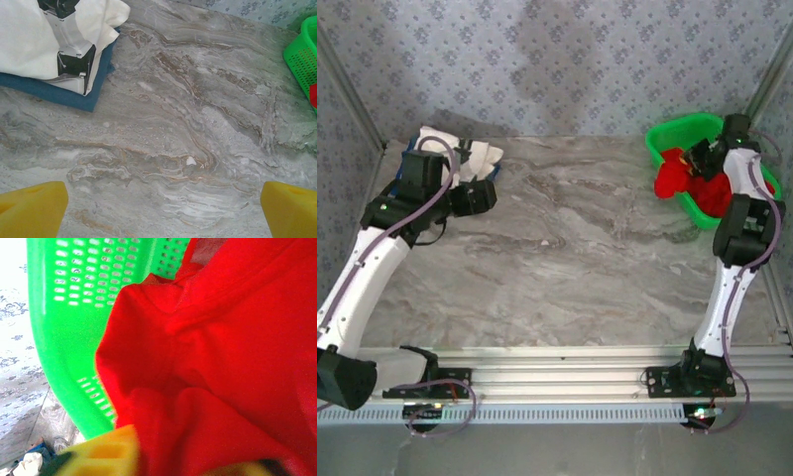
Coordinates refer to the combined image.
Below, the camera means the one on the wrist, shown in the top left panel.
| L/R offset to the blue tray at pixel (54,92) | Left 16.8 cm |
